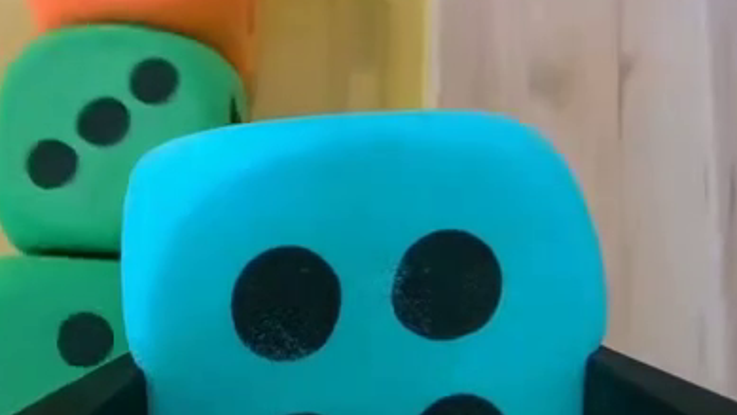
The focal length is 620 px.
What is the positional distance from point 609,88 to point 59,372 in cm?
26.9

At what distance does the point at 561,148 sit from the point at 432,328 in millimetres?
225

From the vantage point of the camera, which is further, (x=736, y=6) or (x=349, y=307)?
(x=736, y=6)

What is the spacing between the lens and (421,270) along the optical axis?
93 millimetres

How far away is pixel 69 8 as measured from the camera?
20.6 centimetres

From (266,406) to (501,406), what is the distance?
3.6 cm

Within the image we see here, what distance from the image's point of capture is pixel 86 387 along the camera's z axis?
8.0 cm

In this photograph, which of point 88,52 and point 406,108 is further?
point 406,108

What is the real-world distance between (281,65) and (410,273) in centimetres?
22.2

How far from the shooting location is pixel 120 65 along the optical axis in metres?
0.200

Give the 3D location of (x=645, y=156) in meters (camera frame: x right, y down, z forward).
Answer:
(0.129, -0.023, 0.302)

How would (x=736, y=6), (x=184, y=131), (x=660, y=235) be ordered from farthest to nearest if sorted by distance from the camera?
(x=736, y=6) > (x=660, y=235) > (x=184, y=131)

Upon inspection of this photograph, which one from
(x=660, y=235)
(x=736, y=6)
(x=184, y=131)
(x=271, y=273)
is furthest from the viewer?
(x=736, y=6)

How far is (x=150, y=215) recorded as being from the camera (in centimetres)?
9.1

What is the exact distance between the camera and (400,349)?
0.092 metres

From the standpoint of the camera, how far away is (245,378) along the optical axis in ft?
0.289

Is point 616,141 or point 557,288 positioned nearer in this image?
point 557,288

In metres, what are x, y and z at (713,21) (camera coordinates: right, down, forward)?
(0.168, -0.090, 0.323)

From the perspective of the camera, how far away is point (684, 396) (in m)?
0.084

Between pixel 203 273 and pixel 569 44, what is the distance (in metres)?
0.270

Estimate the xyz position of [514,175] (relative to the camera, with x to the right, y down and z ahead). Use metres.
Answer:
(0.022, -0.005, 0.097)

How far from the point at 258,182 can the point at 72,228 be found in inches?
4.84

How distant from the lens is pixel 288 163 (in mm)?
91
